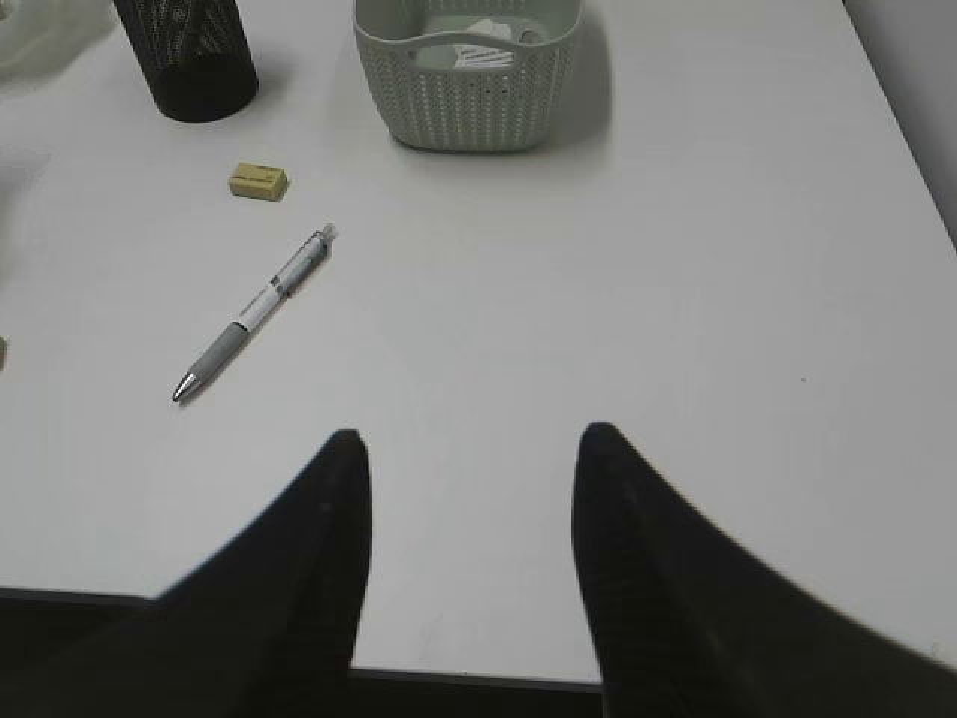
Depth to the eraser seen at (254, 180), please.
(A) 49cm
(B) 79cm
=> (A)
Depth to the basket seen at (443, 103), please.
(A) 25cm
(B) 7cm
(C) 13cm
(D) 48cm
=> (D)
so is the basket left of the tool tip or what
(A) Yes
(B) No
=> (A)
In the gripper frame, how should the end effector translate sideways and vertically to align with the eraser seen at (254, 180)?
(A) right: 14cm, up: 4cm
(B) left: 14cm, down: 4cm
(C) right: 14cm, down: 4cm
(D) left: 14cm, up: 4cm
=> (B)
